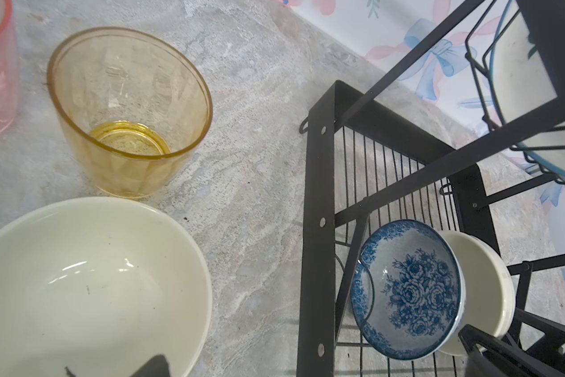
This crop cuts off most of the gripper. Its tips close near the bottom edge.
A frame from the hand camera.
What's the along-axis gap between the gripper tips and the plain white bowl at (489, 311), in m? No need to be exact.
0.14 metres
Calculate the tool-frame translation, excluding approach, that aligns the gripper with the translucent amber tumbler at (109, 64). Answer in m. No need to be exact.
Left 0.13 metres, up 0.07 metres
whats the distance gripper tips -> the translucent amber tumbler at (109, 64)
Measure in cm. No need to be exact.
21 centimetres
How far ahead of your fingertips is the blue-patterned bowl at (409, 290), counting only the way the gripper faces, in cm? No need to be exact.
18 centimetres
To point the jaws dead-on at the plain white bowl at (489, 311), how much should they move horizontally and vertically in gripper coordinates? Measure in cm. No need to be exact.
Right 16 centimetres, down 12 centimetres
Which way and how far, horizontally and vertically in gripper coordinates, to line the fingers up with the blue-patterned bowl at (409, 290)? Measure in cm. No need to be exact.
Right 10 centimetres, down 13 centimetres
